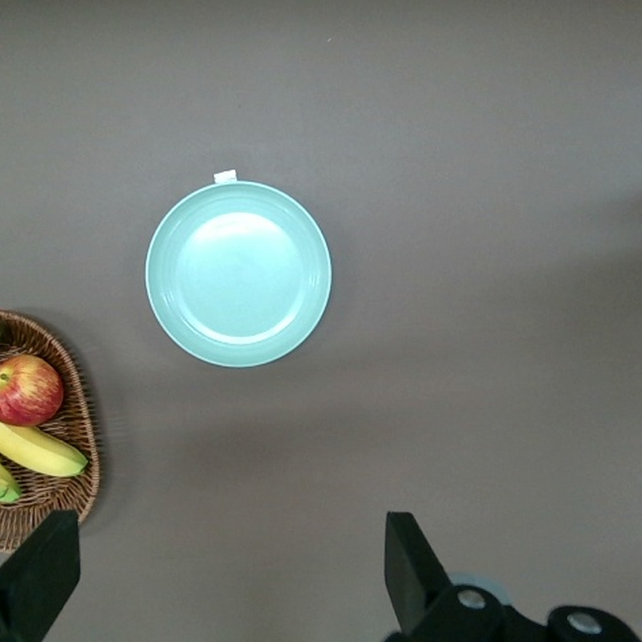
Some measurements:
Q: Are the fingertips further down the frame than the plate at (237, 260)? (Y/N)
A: Y.
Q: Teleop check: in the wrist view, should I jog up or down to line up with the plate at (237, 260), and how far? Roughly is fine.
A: Roughly 10 centimetres up.
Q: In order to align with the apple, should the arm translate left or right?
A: My answer: left.
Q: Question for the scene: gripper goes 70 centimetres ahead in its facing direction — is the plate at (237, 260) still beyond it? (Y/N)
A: N
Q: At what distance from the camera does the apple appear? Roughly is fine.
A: Its depth is about 52 centimetres.
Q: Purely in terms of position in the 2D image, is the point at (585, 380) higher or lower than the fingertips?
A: The point at (585, 380) is higher in the 2D image.
